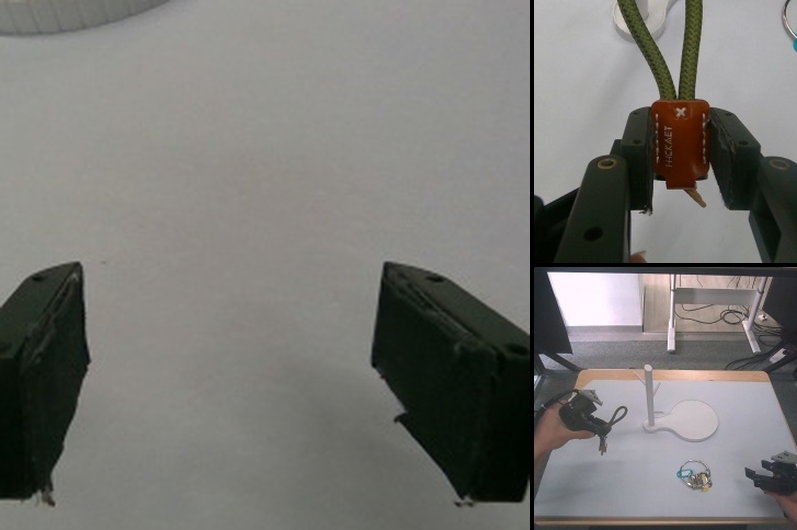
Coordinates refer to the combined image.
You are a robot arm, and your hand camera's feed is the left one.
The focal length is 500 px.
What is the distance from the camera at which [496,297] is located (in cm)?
14.7

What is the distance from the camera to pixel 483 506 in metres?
0.121

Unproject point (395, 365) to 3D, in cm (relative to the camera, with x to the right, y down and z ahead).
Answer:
(2.3, 1.8, 9.4)

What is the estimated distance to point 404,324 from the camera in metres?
0.090

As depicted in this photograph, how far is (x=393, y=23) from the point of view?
203 millimetres

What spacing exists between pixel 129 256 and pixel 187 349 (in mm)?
36

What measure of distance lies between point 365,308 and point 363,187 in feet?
0.139

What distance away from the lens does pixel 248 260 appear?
5.93 inches

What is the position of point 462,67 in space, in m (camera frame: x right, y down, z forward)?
(0.069, -0.071, 0.191)

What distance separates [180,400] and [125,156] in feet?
0.289

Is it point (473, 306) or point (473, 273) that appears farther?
point (473, 273)

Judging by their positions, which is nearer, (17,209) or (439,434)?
(439,434)

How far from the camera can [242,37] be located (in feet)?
0.658

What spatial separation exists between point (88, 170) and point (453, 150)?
12.1 cm

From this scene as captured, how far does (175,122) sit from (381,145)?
0.072 m

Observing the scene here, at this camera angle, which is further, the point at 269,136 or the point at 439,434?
the point at 269,136

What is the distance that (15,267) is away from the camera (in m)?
0.147

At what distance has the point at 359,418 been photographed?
12.9 cm

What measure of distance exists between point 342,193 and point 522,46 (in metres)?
0.094

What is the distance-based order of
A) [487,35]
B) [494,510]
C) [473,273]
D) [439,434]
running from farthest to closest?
1. [487,35]
2. [473,273]
3. [494,510]
4. [439,434]

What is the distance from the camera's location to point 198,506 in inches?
4.61

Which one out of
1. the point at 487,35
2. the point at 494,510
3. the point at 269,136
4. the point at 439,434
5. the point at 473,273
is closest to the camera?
the point at 439,434

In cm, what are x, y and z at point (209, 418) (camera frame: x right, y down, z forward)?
(-1.4, 4.0, 12.7)
